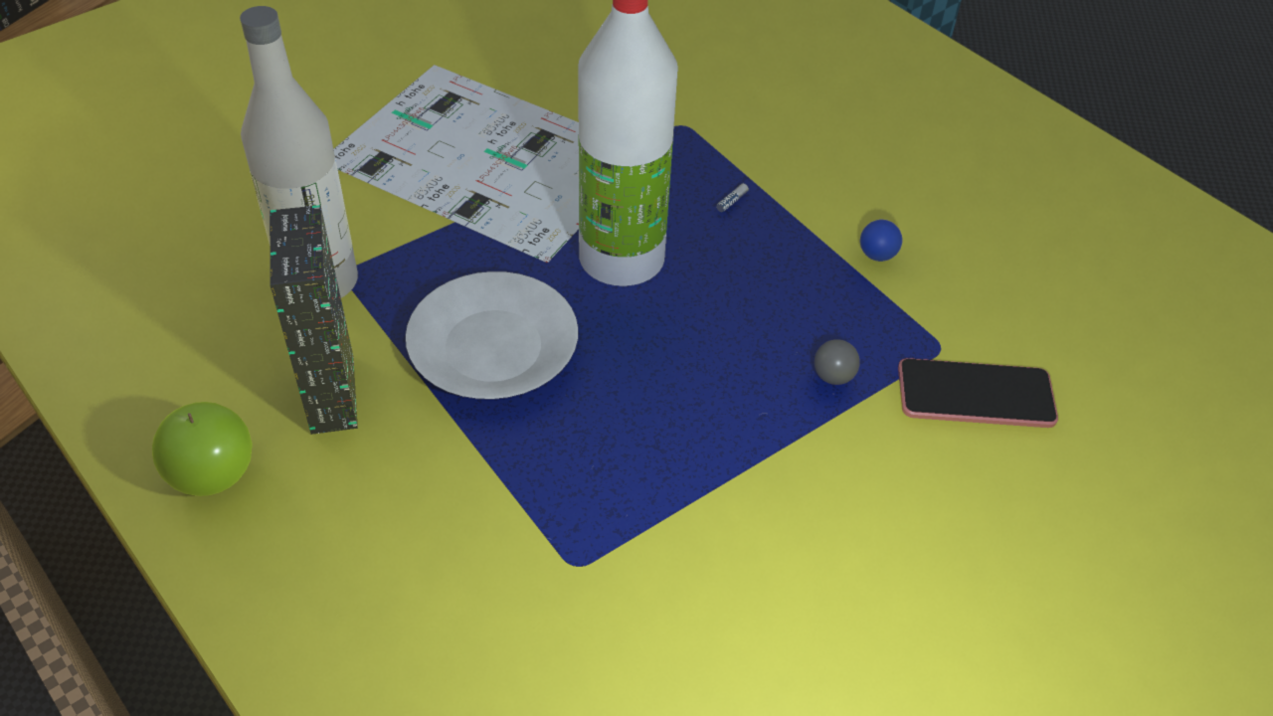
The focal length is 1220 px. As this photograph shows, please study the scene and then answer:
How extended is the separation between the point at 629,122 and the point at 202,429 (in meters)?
0.444

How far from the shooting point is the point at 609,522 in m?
1.042

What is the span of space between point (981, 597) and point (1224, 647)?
19.4cm

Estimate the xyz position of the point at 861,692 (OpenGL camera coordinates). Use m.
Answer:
(0.175, -0.259, -0.948)

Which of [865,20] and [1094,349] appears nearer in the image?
[1094,349]

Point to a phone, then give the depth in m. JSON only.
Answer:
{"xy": [977, 393], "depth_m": 1.139}

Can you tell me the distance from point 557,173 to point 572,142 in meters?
0.055

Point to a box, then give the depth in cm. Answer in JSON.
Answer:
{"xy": [312, 317], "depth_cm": 98.5}

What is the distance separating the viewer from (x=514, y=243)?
1.263 m

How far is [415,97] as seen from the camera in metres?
1.416

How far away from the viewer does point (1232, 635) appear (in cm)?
99.1

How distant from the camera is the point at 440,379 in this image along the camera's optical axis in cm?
111.6

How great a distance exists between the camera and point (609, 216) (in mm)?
1160

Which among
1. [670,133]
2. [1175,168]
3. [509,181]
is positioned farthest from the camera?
[1175,168]

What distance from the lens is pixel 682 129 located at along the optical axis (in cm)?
139.4

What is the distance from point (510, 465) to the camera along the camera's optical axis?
1.077 m

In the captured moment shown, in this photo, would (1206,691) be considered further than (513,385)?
No

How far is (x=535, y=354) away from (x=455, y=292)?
0.105m

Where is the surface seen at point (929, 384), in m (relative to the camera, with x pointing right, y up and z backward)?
(0.274, -0.025, -1.144)
